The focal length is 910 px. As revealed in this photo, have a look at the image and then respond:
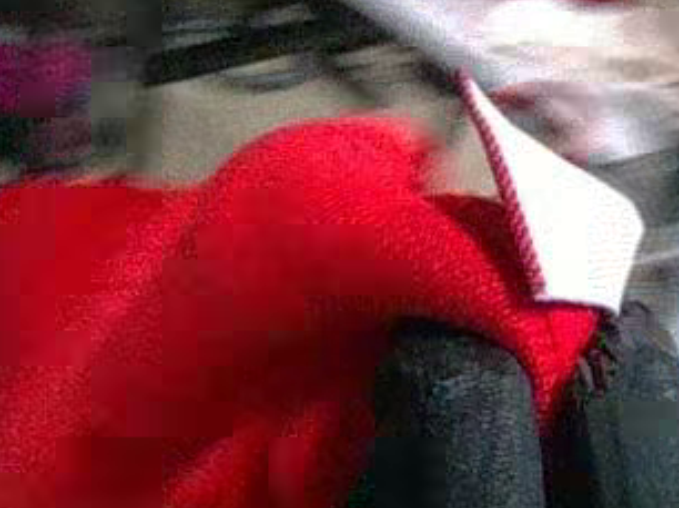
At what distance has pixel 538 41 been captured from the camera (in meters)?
0.579

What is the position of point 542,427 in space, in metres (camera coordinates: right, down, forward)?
(0.017, 0.014, 0.073)

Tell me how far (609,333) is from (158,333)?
0.181 ft

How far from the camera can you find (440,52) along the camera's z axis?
1.854ft

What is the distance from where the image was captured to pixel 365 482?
0.068 meters

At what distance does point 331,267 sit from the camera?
0.087 metres

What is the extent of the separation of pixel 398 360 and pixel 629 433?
0.020m

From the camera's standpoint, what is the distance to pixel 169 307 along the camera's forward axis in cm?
10.8

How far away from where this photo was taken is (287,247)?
0.091 m

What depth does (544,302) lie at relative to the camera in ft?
0.249

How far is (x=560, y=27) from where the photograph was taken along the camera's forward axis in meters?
0.583

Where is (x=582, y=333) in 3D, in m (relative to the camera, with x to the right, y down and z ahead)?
(0.021, 0.007, 0.076)

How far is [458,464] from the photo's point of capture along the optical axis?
6.4cm

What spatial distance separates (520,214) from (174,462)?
5.7 cm

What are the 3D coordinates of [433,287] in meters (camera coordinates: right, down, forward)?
(0.008, 0.003, 0.078)
